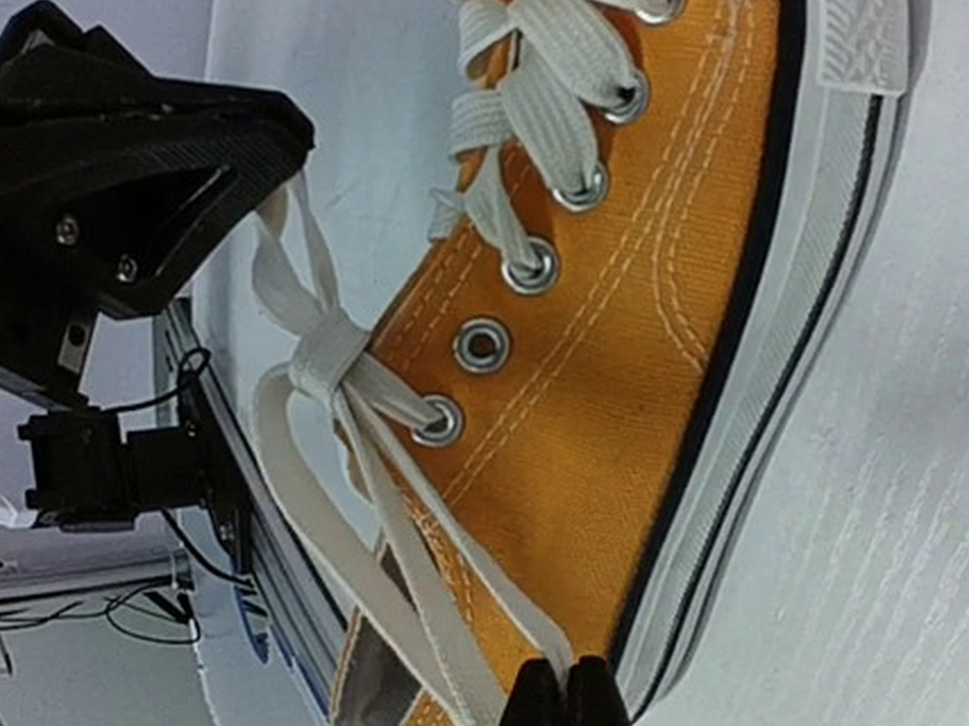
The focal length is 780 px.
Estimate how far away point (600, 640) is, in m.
0.143
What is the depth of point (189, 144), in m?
0.146
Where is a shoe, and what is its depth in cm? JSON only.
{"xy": [563, 402], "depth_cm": 13.3}
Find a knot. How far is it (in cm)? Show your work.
Position in the image: (336, 343)
Endpoints: (303, 391), (349, 317)
Apparent size = sqrt((349 - 303)**2 + (391 - 317)**2) = 87 px
Physical size ~ 1.5 cm
Depth = focal length * physical size / apparent size = 780 * 1.5 / 87 = 13.4 cm
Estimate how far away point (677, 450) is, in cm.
13.0
